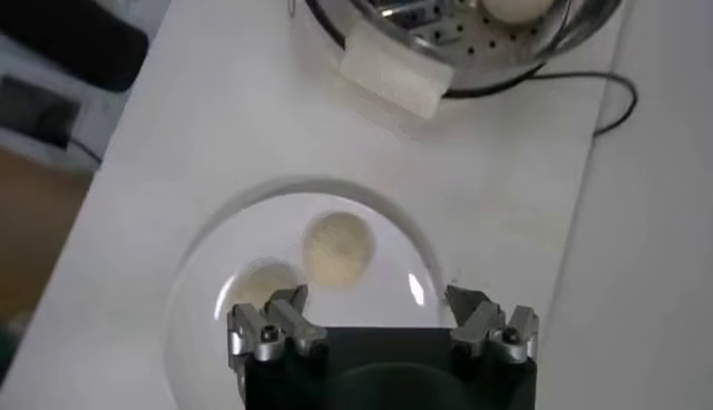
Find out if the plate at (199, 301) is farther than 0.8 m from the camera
no
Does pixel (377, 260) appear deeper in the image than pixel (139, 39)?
no
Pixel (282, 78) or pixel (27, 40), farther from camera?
pixel (27, 40)
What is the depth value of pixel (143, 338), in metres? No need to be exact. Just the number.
0.37
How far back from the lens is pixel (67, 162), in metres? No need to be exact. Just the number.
0.82
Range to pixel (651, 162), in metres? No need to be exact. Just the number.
0.48
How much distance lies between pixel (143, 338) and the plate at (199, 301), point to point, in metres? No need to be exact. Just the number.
0.07
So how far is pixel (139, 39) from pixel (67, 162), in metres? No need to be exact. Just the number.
0.32
